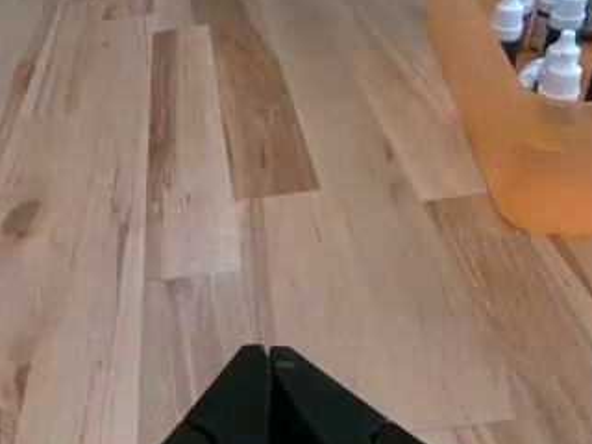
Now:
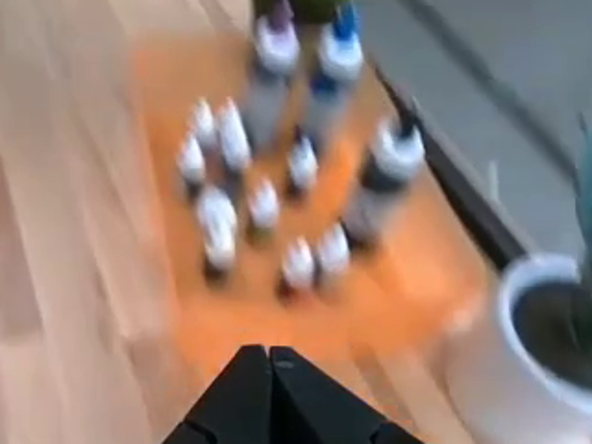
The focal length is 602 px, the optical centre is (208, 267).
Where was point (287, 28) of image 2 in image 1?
out of view
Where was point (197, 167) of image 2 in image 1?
[517, 27]
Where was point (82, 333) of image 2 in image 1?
[366, 191]
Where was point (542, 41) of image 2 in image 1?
out of view
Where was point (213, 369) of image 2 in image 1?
[554, 234]
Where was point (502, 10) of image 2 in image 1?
out of view
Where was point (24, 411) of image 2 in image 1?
[292, 258]
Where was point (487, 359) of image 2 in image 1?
out of view
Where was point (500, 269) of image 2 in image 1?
out of view
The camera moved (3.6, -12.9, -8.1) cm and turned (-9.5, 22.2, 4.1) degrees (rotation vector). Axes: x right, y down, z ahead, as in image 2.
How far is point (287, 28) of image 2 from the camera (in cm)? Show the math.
Same point in image 1: out of view, so can't triangulate
Depth ≈ 41.5 cm
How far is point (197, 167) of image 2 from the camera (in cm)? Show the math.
Same point in image 1: (517, 27)
Lens distortion: small
With the camera's turn undone = (517, 27) rotated by (9.5, -22.2, -4.1) degrees = (253, -78)
Shift in y = -78 - 167 = -245 px
Pixels from centre = -78 - 267 = -345 px
Depth = (focal length * move down - pixels from centre * move ahead) / shift = (602 * (-12.9) - (-345) * (-8.1)) / (-245) = (-7765.8 - 2794.5) / (-245) = -10560.3 / (-245) = 43.1 cm
